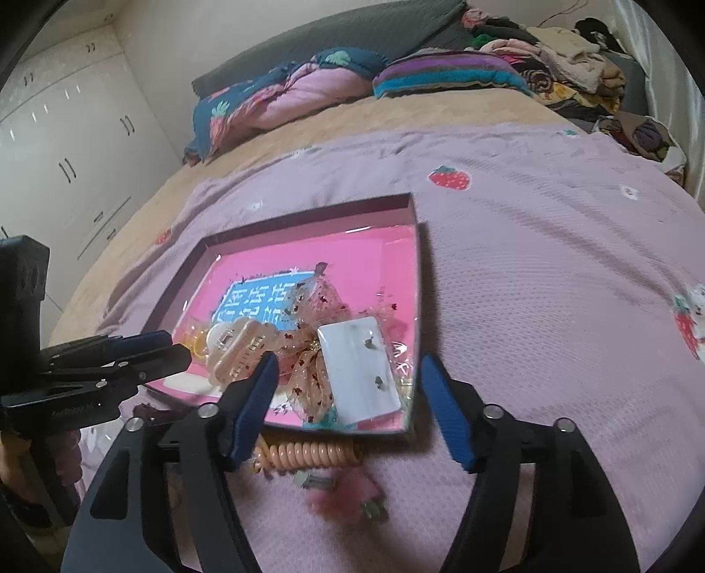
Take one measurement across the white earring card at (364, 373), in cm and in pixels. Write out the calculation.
Real size ≈ 4.0 cm
Edges: (329, 381), (392, 367)
Size in the image = sqrt((392 - 329)^2 + (381 - 367)^2) = 65 px
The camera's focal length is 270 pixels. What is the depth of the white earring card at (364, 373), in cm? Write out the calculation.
Distance = focal length * real size / size in the image = 270 * 4.0 / 65 = 16.6 cm
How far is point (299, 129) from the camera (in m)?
0.842
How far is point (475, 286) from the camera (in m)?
0.202
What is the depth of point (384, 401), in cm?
15.2
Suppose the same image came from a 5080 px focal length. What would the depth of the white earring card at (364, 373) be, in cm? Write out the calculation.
Distance = focal length * real size / size in the image = 5080 * 4.0 / 65 = 312.6 cm
